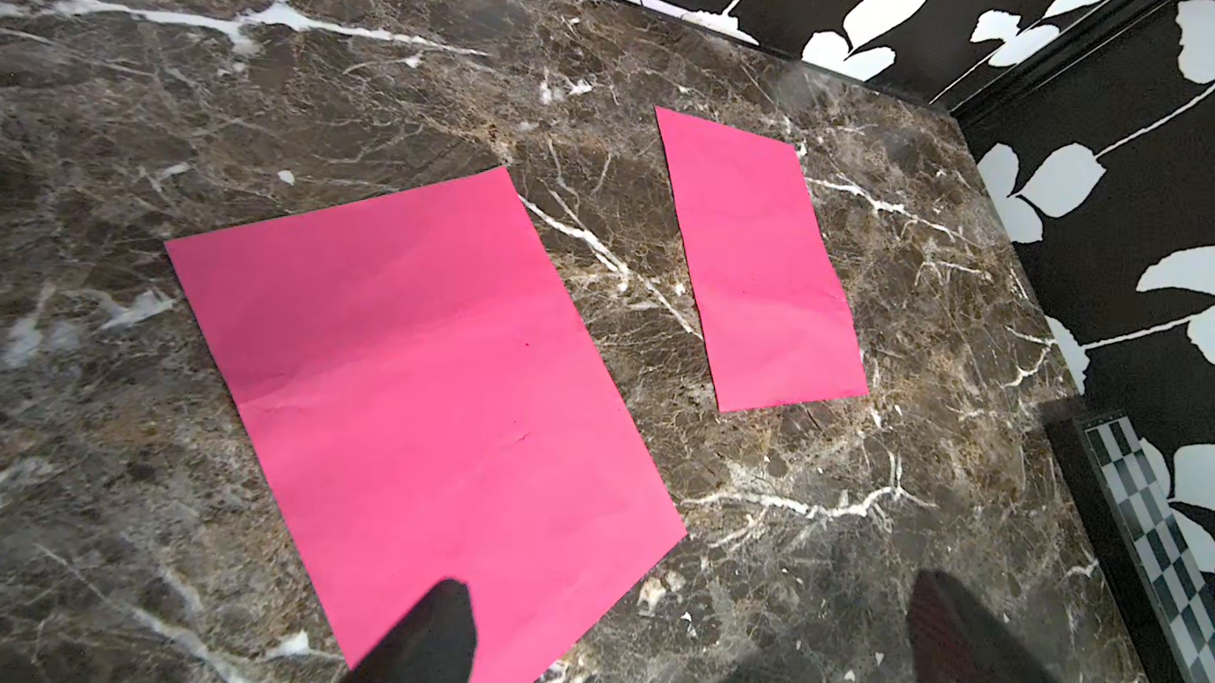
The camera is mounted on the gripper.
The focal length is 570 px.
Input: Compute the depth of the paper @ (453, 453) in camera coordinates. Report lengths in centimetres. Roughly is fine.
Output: 25 cm.
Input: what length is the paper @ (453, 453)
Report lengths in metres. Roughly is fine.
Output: 0.21 m.
